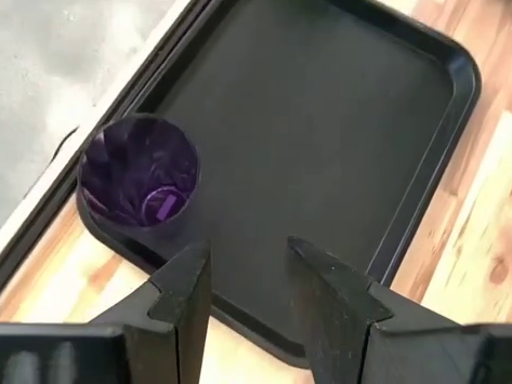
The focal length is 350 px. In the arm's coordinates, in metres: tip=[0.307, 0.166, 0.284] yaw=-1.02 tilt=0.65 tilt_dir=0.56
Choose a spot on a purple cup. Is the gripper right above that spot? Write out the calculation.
Purple cup: at (138, 177)
Going straight down, the gripper lands at: (232, 288)
Error right in the picture ≈ -0.092 m
Error up in the picture ≈ 0.099 m
Picture right, in the arm's axes = (cos(yaw), sin(yaw)) = (cos(-1.02), sin(-1.02)) = (0.523, -0.852)
Picture up, in the arm's axes = (-sin(yaw), cos(yaw)) = (0.852, 0.523)
Move = error right × picture right + error up × picture up = -0.092 × (0.523, -0.852) + 0.099 × (0.852, 0.523) = (0.036, 0.130) m
New position = tip + move = (0.307, 0.166) + (0.036, 0.130) = (0.343, 0.296) m
Distance to move = √(0.036² + 0.130²) = 0.135 m
Lined up (within 0.02 m)? 0.135 ≥ 0.02, so no
